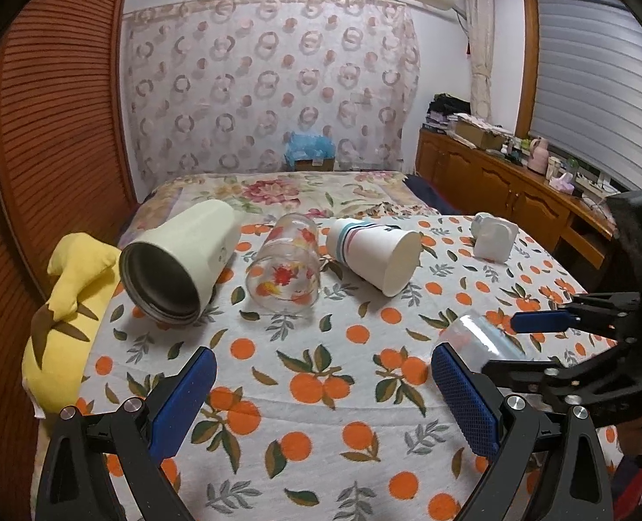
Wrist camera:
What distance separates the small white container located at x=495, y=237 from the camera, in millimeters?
325 millimeters
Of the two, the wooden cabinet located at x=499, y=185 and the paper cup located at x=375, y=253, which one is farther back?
the wooden cabinet
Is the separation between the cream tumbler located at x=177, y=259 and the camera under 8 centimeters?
no
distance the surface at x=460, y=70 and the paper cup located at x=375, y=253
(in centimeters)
261.1 centimeters
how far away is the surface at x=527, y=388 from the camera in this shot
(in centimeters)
10.1 centimeters
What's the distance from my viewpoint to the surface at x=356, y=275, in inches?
11.7 inches
